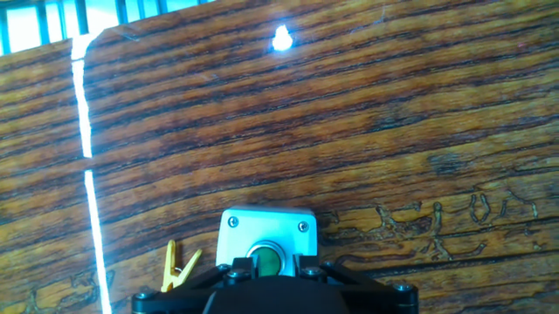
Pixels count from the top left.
What's the camera's distance to the spot at pixel (393, 131)? Round it.
37 centimetres
How far is the spot at pixel (201, 236) from me, looking through this camera? Round it.
37 centimetres
Need depth of the spot at pixel (299, 252) from the camera. Round it.
29 centimetres
Is the spot at pixel (239, 133) out past 64 centimetres from the camera? (Y/N)
N
